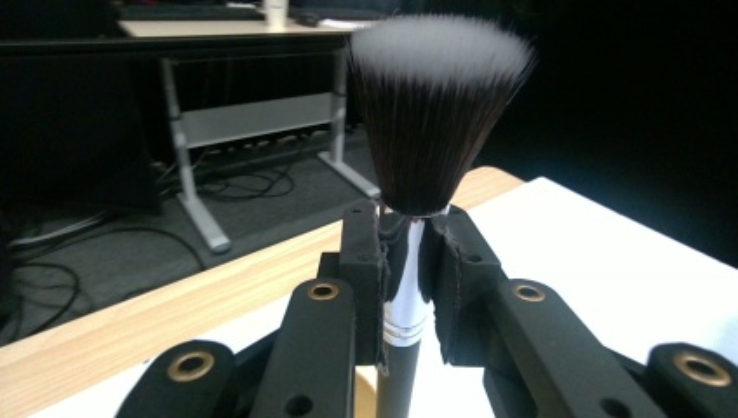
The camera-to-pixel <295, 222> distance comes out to 165 centimetres.
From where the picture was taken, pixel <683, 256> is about 48 centimetres away.
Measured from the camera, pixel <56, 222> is 152 centimetres away.
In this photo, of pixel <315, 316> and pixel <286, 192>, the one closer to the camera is pixel <315, 316>.
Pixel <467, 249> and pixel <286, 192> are 181 centimetres apart.
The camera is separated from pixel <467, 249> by 8 centimetres.
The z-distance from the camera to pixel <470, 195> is 60 centimetres.
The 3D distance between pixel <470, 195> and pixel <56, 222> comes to 170 centimetres.
